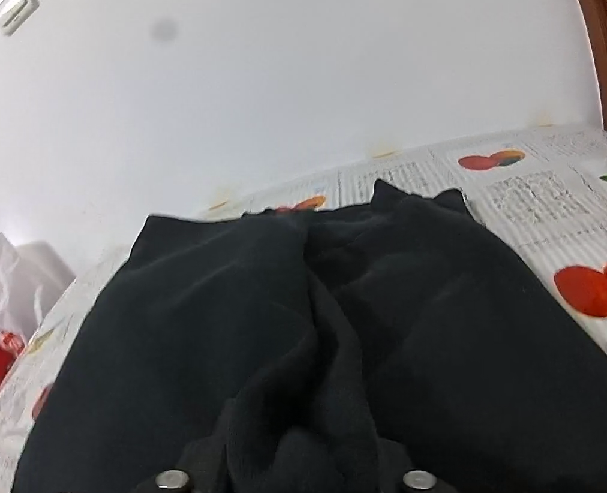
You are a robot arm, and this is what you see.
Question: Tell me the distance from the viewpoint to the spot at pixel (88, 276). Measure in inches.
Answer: Looks like 23.0 inches.

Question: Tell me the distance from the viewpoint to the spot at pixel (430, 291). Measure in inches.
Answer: Looks like 7.7 inches.

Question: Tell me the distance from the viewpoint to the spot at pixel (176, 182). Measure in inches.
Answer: Looks like 22.1 inches.

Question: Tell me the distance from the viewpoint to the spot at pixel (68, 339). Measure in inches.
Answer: Looks like 16.3 inches.

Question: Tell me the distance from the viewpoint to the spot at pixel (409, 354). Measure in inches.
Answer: Looks like 6.6 inches.

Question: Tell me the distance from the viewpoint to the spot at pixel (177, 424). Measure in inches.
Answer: Looks like 6.0 inches.

